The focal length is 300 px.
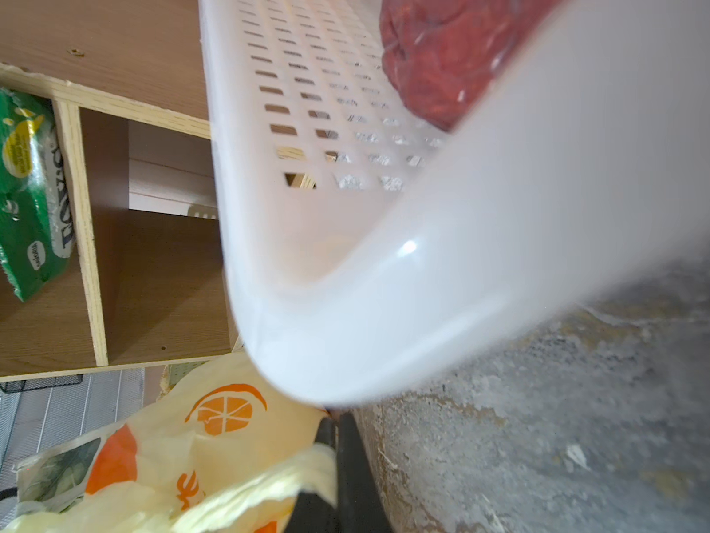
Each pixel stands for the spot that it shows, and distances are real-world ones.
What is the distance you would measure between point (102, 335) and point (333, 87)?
0.334 metres

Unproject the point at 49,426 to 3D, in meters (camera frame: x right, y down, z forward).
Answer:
(-0.691, 0.339, 0.622)

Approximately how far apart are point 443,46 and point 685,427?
11.0 cm

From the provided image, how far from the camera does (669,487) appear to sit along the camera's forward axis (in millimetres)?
88

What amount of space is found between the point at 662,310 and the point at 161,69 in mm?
272

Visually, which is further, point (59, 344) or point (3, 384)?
point (3, 384)

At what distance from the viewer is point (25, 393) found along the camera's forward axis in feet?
2.016

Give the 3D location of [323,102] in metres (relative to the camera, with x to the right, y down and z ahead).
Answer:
(-0.011, -0.050, 0.095)

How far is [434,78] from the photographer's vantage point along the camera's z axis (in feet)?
0.235

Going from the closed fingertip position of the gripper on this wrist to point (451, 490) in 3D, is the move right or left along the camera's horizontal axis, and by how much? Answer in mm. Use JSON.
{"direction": "right", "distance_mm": 52}

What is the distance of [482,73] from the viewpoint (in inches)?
2.48

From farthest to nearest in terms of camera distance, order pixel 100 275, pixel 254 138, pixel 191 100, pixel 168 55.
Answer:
pixel 100 275, pixel 168 55, pixel 191 100, pixel 254 138

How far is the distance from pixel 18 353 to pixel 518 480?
0.459 metres

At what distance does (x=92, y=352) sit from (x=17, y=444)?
55.5cm

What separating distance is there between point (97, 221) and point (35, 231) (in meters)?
0.043

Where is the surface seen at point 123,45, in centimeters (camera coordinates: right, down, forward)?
(-15.4, -13.7, 18.2)

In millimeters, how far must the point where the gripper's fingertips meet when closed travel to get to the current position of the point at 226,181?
76

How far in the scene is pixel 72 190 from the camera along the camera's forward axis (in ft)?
0.572

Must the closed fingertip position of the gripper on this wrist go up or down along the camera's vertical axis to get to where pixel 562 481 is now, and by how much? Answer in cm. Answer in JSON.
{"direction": "down", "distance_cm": 1.9}

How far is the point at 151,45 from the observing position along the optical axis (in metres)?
0.200

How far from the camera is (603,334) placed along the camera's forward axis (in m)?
0.100

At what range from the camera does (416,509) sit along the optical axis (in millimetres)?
158

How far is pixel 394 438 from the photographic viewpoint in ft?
0.564

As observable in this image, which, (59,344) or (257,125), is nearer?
(257,125)

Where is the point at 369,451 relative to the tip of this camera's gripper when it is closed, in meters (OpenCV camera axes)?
(0.016, 0.060, 0.095)

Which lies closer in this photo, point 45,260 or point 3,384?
point 45,260

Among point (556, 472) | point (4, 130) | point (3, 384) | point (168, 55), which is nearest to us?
point (556, 472)
